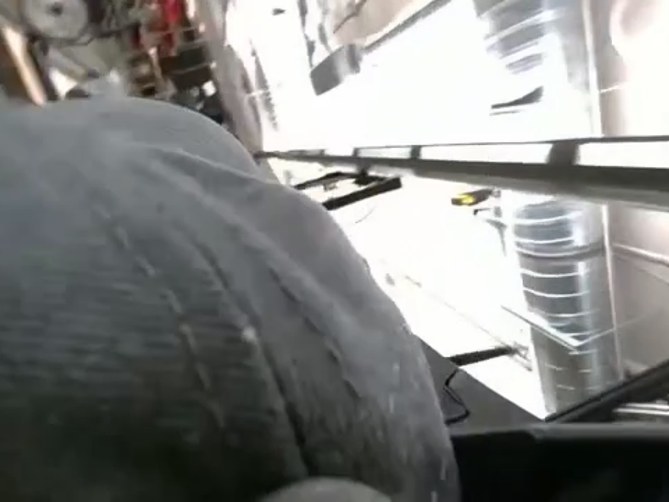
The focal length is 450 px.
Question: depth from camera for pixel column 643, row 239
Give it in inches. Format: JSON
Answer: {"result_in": 87.5}

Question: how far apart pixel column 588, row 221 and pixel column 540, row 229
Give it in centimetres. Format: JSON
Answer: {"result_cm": 23.4}

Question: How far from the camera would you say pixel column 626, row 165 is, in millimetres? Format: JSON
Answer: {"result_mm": 1324}

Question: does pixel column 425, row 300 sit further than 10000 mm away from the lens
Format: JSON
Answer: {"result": false}

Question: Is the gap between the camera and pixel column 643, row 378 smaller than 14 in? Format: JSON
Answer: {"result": false}

